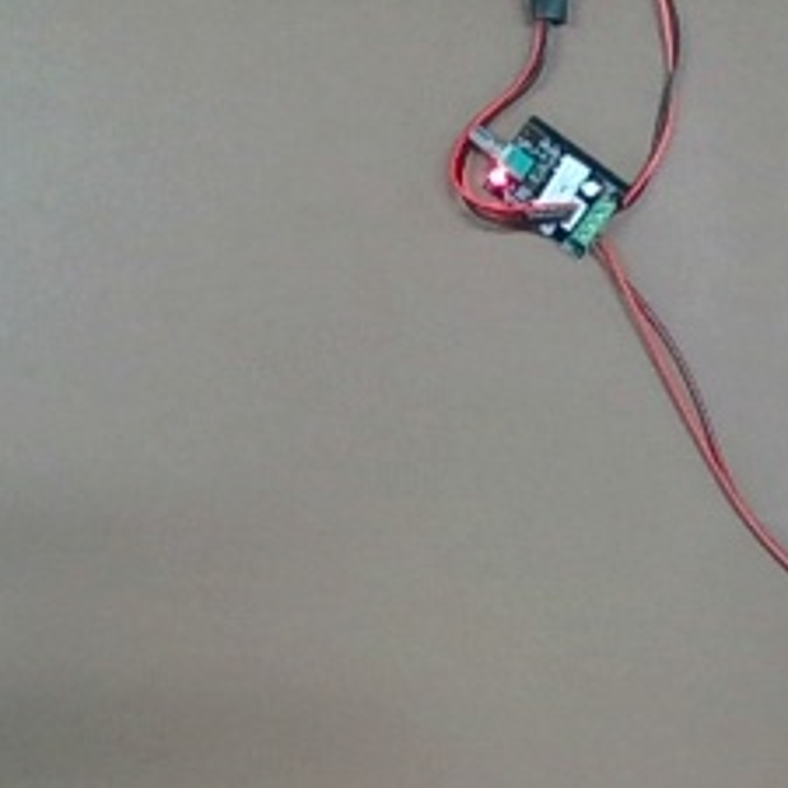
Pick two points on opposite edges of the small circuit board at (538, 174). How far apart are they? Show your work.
Real span ≈ 5.1 cm
Edge pixels: (501, 147), (604, 224)
Apparent span = √((604 - 501)² + (224 - 147)²) = 129 px
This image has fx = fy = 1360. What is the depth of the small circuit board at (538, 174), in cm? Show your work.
Depth = focal length × real span / apparent span = 1360 × 5.1 / 129 = 53.8 cm
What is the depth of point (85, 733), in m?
0.59
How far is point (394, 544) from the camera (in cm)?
57.5
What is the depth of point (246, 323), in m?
0.56
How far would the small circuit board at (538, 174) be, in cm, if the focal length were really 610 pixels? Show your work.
Depth = focal length × real span / apparent span = 610 × 5.1 / 129 = 24.1 cm
